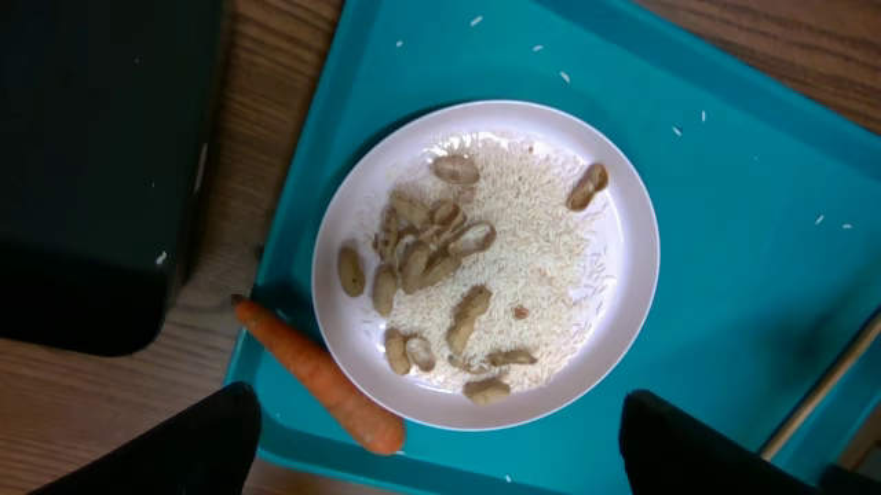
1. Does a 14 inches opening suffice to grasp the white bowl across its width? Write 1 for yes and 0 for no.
1
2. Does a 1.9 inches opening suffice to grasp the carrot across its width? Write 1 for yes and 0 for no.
1
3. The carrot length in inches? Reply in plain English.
In the real world, the longest dimension of the carrot is about 4.9 inches.
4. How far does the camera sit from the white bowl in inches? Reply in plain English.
The estimated depth of the white bowl from the camera is 10.3 inches.
